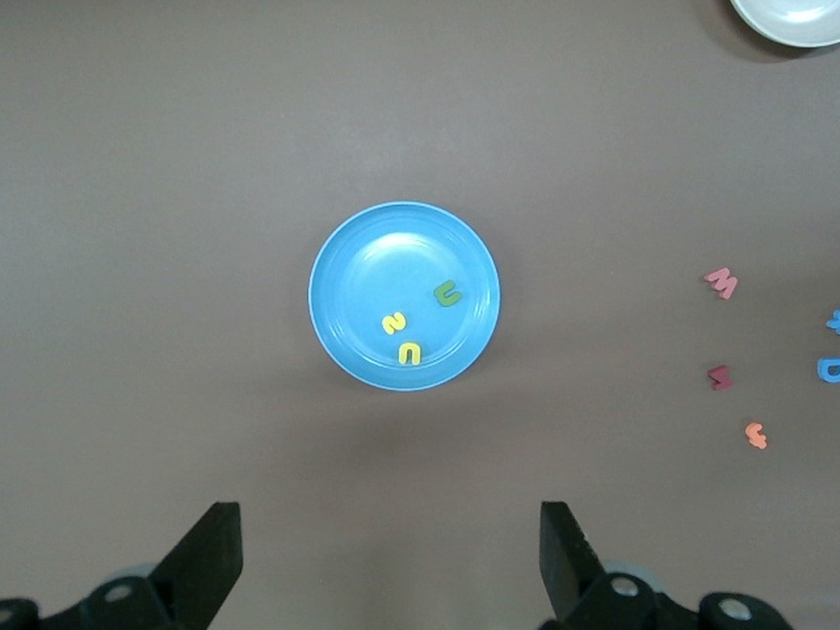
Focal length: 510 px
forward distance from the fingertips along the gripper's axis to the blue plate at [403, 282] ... 38.8 centimetres
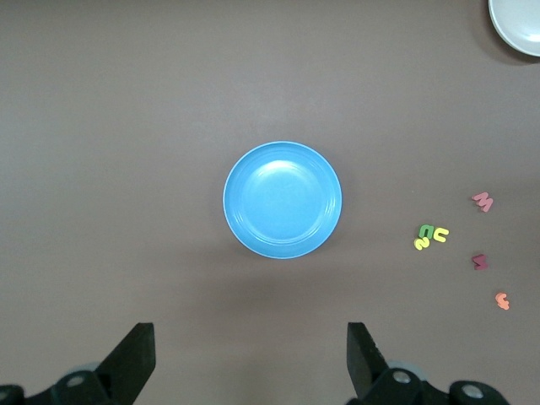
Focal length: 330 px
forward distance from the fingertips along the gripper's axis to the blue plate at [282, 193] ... 40.6 centimetres
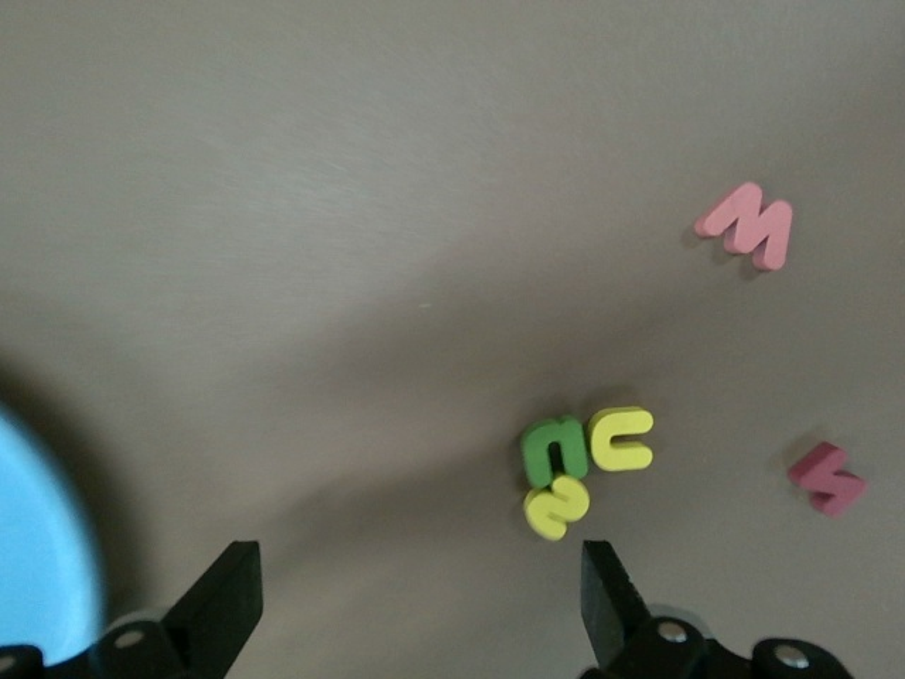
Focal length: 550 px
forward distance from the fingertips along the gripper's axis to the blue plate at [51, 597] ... 2.2 centimetres
